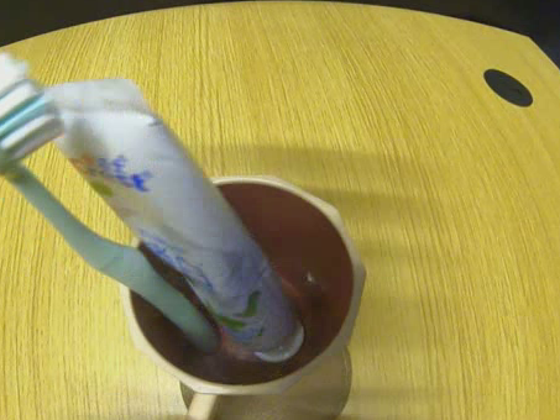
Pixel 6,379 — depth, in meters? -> 0.236
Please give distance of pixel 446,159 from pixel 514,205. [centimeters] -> 8.8
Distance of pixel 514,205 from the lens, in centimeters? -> 35.5
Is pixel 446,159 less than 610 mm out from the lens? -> yes
